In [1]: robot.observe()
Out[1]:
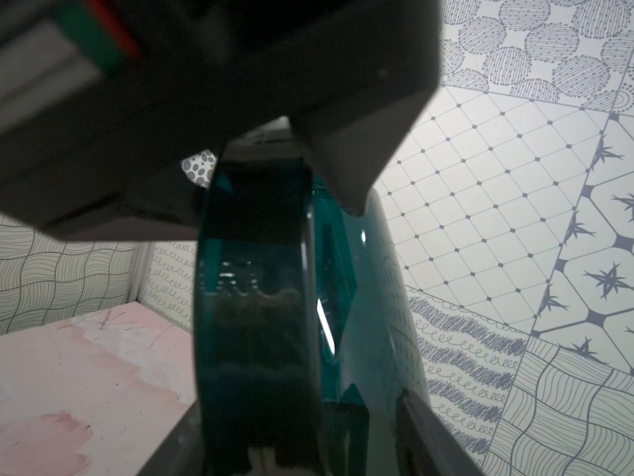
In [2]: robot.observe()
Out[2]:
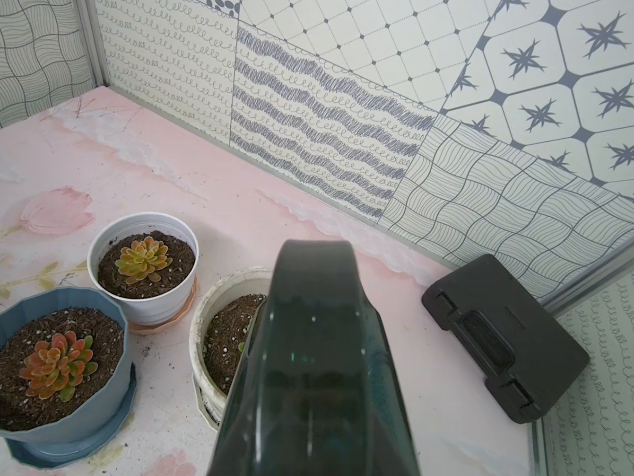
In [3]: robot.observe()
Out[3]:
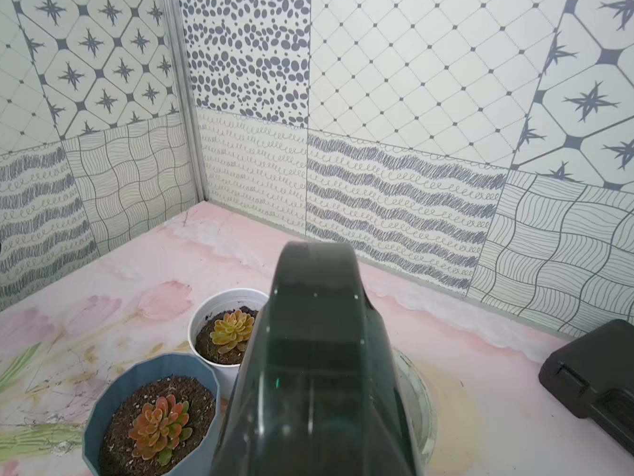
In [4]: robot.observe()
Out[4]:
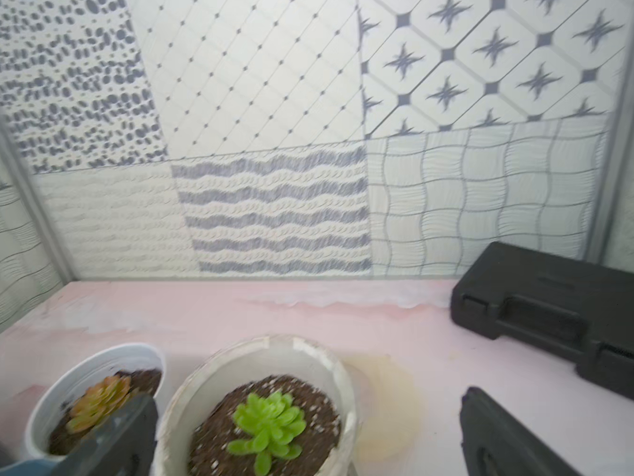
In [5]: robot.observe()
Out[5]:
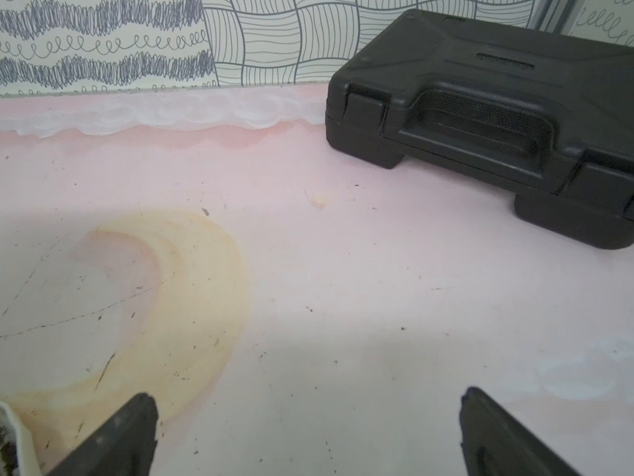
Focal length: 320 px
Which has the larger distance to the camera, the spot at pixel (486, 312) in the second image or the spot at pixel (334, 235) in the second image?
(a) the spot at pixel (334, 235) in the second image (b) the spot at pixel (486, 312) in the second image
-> a
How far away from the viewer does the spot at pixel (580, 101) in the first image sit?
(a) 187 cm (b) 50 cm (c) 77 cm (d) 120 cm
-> b
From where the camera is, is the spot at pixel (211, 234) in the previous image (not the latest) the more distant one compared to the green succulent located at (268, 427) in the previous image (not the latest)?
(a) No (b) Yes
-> b
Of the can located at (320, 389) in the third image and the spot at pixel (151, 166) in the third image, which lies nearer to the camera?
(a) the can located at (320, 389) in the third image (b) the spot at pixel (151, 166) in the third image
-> a
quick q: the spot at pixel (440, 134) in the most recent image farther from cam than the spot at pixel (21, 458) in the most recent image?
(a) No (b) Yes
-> b
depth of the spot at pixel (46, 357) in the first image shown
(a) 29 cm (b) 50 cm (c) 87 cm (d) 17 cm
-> b
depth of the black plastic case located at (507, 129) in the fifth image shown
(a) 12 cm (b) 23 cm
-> b
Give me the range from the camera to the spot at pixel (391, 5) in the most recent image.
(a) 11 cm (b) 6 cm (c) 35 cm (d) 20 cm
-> c
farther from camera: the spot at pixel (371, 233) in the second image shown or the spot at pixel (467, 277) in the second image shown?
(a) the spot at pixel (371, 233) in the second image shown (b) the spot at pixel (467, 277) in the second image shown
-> a
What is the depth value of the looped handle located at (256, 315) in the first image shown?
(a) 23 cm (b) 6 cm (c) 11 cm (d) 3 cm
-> b
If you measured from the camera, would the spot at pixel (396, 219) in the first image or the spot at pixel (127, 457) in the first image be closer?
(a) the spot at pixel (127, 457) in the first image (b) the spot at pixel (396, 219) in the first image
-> a
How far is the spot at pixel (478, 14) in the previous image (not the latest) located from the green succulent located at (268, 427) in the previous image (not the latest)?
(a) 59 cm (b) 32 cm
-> a
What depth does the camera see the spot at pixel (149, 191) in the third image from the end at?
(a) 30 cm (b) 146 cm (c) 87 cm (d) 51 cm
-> c
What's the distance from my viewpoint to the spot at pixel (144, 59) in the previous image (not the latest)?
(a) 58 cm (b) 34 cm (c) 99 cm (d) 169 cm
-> a
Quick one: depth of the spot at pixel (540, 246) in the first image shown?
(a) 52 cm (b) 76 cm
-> a
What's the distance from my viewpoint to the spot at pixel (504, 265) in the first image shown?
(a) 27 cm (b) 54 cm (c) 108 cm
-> b
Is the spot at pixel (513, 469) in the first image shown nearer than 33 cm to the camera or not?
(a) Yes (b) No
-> b
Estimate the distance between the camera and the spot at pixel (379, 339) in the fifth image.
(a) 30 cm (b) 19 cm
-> b
